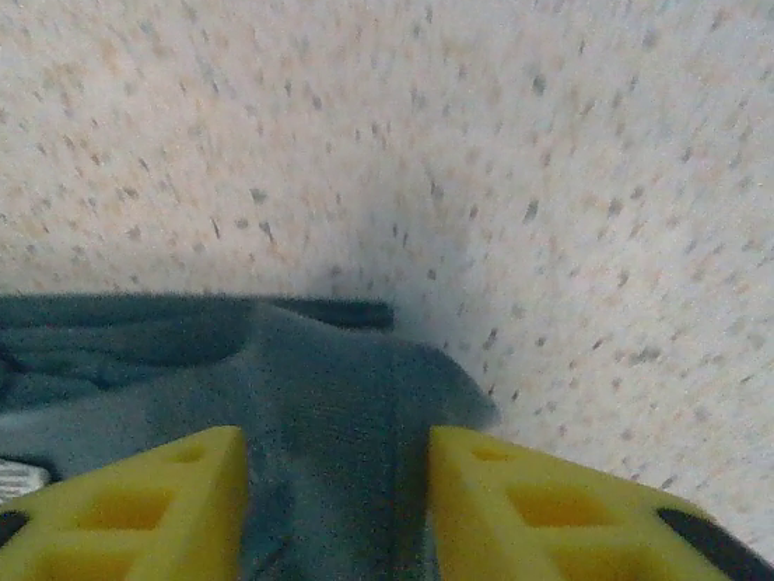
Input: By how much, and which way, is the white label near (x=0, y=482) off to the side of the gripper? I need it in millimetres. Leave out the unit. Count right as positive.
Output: -95
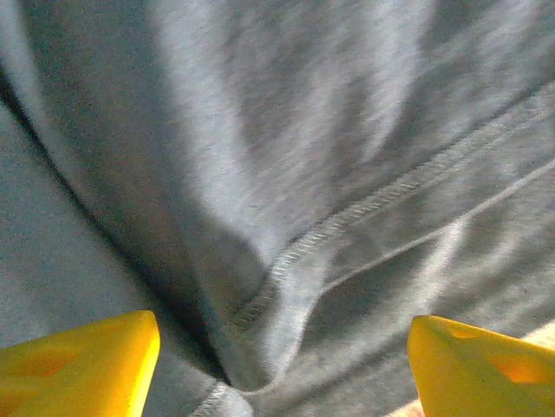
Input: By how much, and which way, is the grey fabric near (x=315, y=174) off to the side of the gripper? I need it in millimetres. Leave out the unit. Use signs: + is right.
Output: 10
